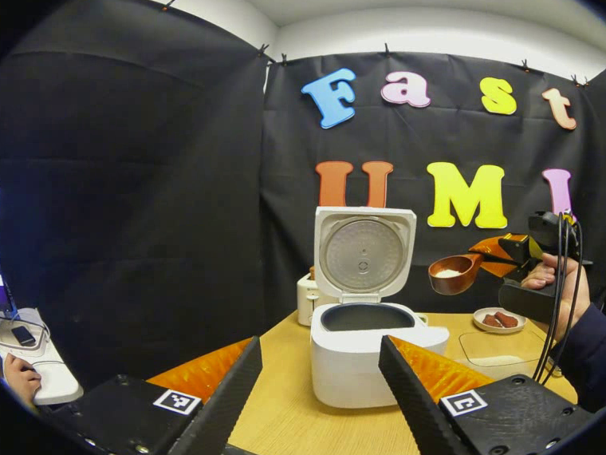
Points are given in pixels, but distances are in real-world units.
**Question:** Next, the distance between pixel 192,110 and pixel 137,315.
**Answer:** 802 mm

**Question:** Need depth of pixel 137,315 from the camera.
**Answer:** 647 mm

**Question:** how far away is pixel 192,110 from the camera in this shot
**Answer:** 763 mm

**Question:** the depth at pixel 321,65?
**Answer:** 1000 mm

**Question:** Pixel 506,344 is less than 1000 mm from camera, true?
**Answer:** yes

**Question:** What's the range from the camera to pixel 423,287?
**Answer:** 879 mm

**Question:** Range to pixel 174,168?
**Answer:** 747 mm

